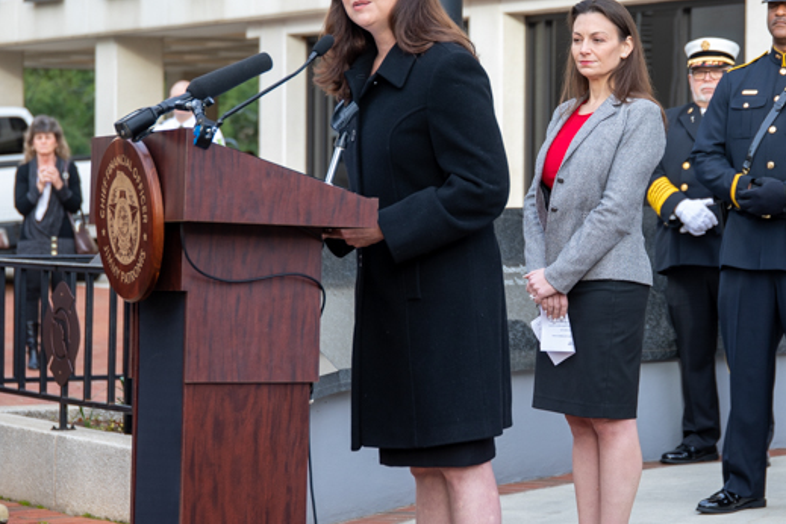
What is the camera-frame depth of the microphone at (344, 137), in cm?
438.7
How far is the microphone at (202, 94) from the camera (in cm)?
384.4
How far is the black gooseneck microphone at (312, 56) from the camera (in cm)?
426.6
